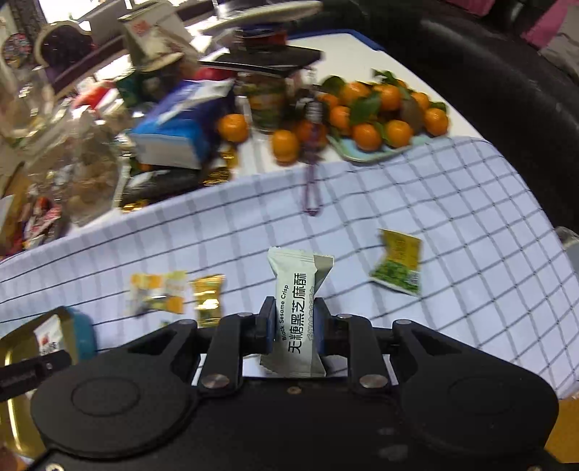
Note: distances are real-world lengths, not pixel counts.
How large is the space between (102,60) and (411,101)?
2223 millimetres

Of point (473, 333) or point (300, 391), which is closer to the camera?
point (300, 391)

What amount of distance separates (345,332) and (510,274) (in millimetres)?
263

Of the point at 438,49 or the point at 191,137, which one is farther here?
the point at 438,49

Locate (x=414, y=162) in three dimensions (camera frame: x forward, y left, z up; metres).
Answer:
(0.332, -0.159, 0.103)

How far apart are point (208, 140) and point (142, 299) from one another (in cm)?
21.9

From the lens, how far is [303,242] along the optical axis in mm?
288

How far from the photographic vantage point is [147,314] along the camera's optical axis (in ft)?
0.858

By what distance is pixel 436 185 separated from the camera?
0.309 meters

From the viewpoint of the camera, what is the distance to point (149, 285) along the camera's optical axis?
0.262 m

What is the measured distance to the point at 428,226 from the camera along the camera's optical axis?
279 mm

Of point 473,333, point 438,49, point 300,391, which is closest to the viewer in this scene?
point 300,391

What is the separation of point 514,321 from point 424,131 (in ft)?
0.983

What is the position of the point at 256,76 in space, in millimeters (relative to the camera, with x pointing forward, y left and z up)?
(326, 55, 226)

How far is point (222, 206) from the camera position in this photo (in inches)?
12.05

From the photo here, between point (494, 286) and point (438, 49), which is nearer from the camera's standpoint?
point (494, 286)

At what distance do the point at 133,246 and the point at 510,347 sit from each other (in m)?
0.443

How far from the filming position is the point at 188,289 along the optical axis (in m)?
0.273

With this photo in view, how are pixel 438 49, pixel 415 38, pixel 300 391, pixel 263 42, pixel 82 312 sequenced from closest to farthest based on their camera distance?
pixel 300 391 < pixel 82 312 < pixel 263 42 < pixel 438 49 < pixel 415 38

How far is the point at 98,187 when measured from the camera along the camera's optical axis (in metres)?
0.332

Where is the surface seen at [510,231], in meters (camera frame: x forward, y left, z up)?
(0.259, -0.267, 0.008)

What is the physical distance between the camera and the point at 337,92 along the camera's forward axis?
0.358m

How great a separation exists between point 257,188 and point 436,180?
0.228 metres
